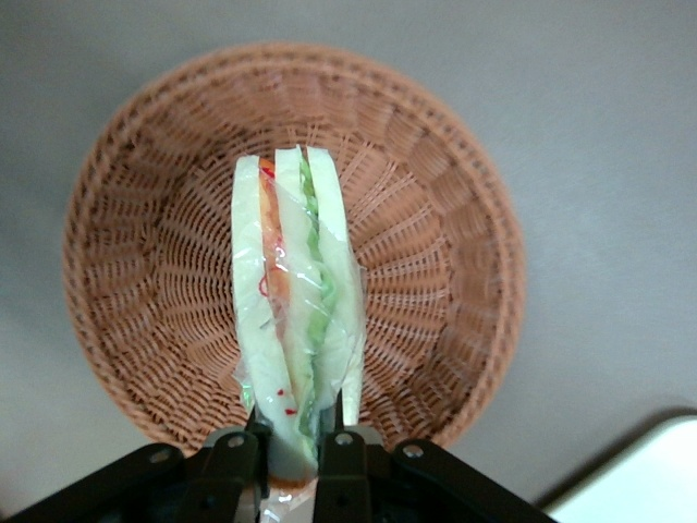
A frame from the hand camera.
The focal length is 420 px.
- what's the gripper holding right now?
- a wrapped sandwich
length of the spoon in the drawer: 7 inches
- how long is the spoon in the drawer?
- 7 inches
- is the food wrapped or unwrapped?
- wrapped in clear plastic
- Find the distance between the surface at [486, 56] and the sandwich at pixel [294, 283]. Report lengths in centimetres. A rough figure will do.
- approx 22 centimeters
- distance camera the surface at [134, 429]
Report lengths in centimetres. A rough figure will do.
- About 37 centimeters from the camera.
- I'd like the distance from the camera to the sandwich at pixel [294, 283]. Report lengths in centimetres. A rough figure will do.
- It's 13 centimeters away.
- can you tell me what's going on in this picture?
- a black gripper is holding a plastic-wrapped sandwich over a round woven basket on a grey surface.
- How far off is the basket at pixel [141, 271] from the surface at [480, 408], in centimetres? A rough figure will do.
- It comes to 25 centimeters.
